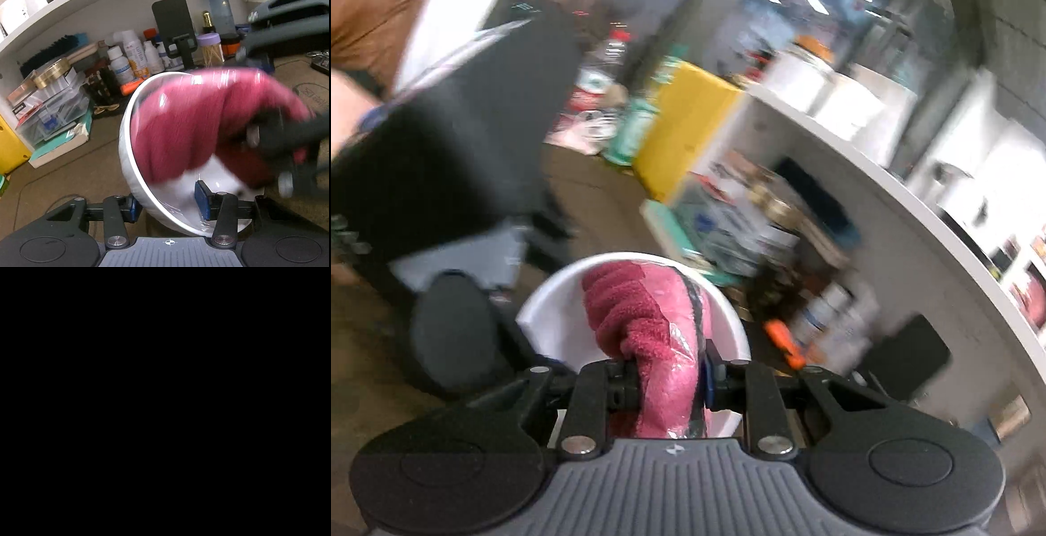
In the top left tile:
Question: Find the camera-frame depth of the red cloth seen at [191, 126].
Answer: Approximately 8.6 centimetres.

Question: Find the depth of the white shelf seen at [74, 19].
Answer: Approximately 33.8 centimetres.

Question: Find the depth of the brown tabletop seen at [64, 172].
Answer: Approximately 25.5 centimetres.

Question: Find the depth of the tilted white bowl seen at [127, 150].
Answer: Approximately 9.0 centimetres.

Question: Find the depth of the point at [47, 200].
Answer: Approximately 22.0 centimetres.

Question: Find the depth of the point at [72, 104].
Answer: Approximately 29.9 centimetres.

